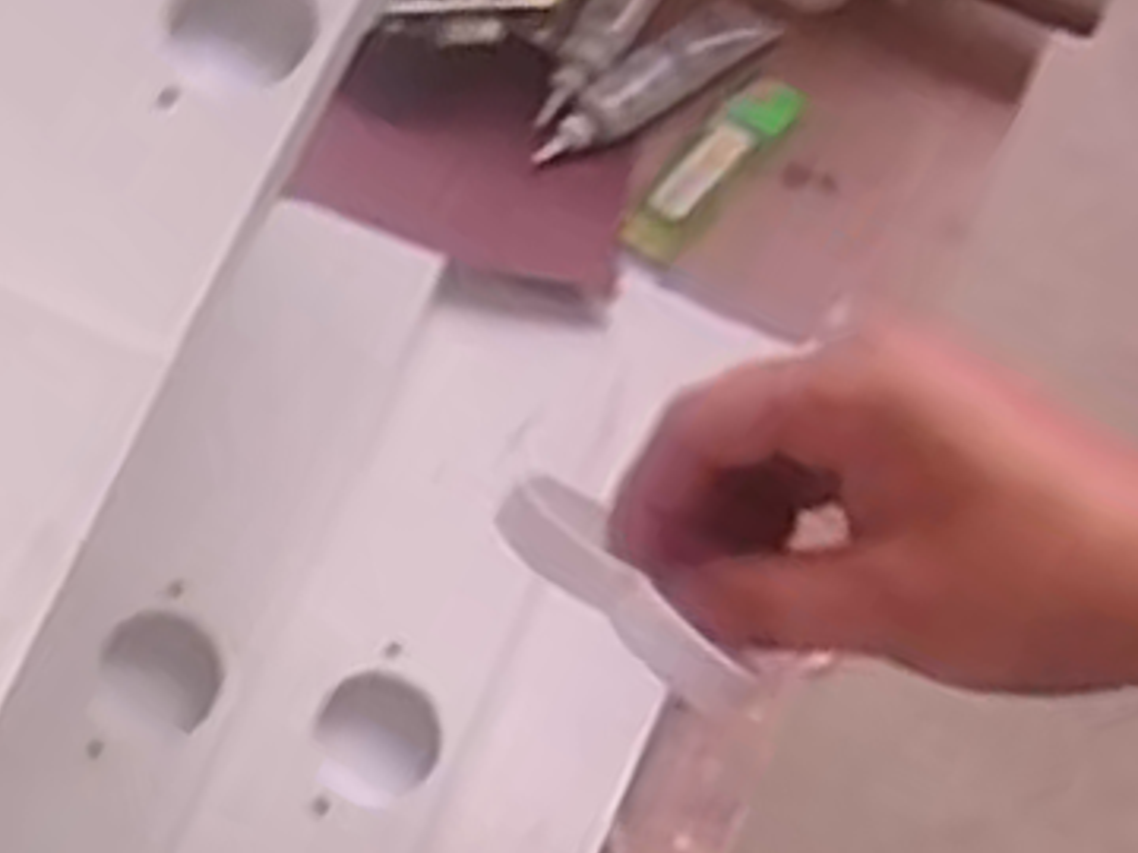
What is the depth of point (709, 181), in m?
0.67
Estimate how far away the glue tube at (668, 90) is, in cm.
68.4
